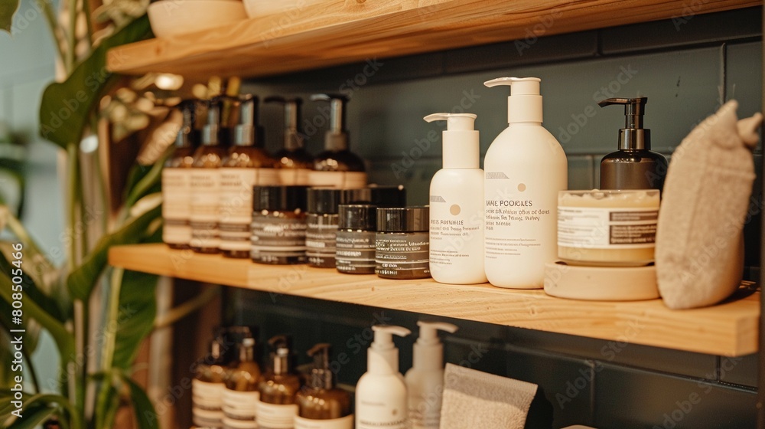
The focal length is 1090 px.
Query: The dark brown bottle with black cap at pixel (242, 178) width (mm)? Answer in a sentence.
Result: The width of the dark brown bottle with black cap at pixel (242, 178) is 71 mm.
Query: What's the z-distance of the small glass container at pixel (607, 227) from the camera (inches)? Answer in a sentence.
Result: The small glass container at pixel (607, 227) is at a depth of 39.0 in.
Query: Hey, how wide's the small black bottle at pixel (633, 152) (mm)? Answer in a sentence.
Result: The small black bottle at pixel (633, 152) has a width of 59 mm.
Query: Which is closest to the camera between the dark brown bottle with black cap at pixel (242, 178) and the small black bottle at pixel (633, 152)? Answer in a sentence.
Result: Between the small black bottle at pixel (633, 152) and the dark brown bottle with black cap at pixel (242, 178), the nearer to the camera turns out to be the small black bottle.
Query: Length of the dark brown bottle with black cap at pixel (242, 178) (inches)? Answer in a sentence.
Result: Along its longest axis, the dark brown bottle with black cap at pixel (242, 178) measures 7.9 in.
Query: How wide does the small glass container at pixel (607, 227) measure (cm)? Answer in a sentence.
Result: The estimated width of the small glass container at pixel (607, 227) is 9.0 cm.
